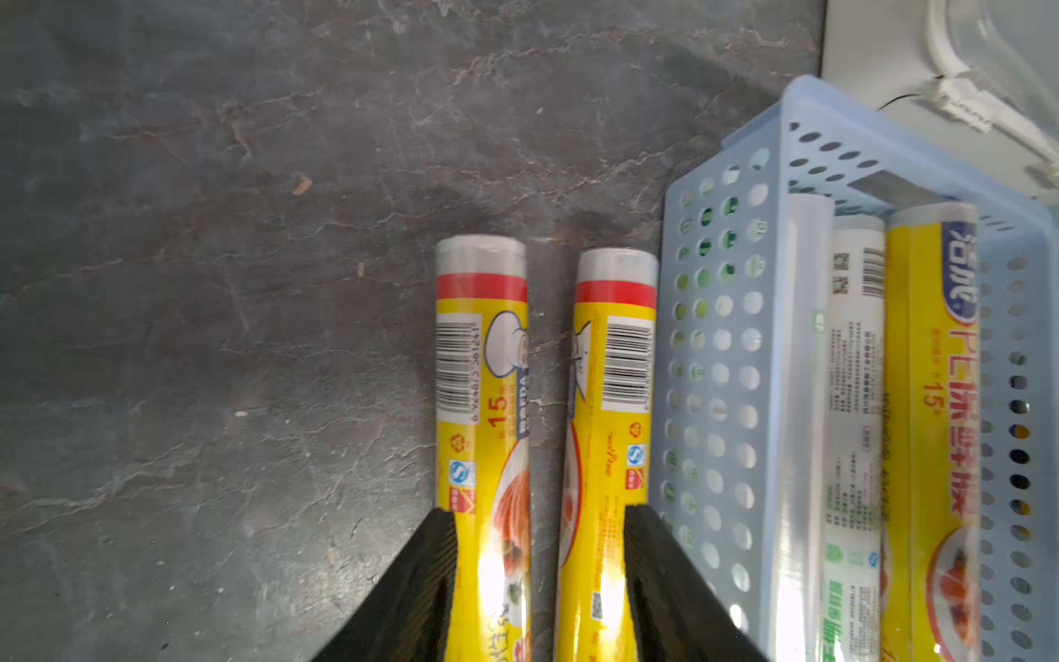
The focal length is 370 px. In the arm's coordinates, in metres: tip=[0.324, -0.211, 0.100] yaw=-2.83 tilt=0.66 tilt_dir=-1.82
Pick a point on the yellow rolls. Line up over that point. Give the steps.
Yellow rolls: at (493, 437)
Going straight down, the gripper lands at: (482, 472)
Offset right in the picture ≈ 0.004 m
Offset up in the picture ≈ 0.012 m
Picture right, in the arm's axes = (cos(yaw), sin(yaw)) = (cos(-2.83), sin(-2.83)) = (-0.952, -0.307)
Picture up, in the arm's axes = (-sin(yaw), cos(yaw)) = (0.307, -0.952)
Move = offset right × picture right + offset up × picture up = 0.004 × (-0.952, -0.307) + 0.012 × (0.307, -0.952) = (0.000, -0.013) m
Target = tip + move = (0.324, -0.211) + (0.000, -0.013) = (0.324, -0.224) m
Distance to move = √(0.000² + (-0.013)²) = 0.013 m
Lined up before the move (within 0.02 m)? 0.013 < 0.02, so yes
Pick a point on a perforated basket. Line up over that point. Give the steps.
Perforated basket: at (719, 367)
Going straight down, the gripper lands at: (482, 472)
Offset right in the picture ≈ 0.103 m
Offset up in the picture ≈ 0.036 m
Picture right, in the arm's axes = (cos(yaw), sin(yaw)) = (cos(-2.83), sin(-2.83)) = (-0.952, -0.307)
Picture up, in the arm's axes = (-sin(yaw), cos(yaw)) = (0.307, -0.952)
Move = offset right × picture right + offset up × picture up = 0.103 × (-0.952, -0.307) + 0.036 × (0.307, -0.952) = (-0.087, -0.066) m
Target = tip + move = (0.324, -0.211) + (-0.087, -0.066) = (0.237, -0.277) m
Distance to move = √((-0.087)² + (-0.066)²) = 0.109 m
Lined up before the move (within 0.02 m)? 0.109 ≥ 0.02, so no
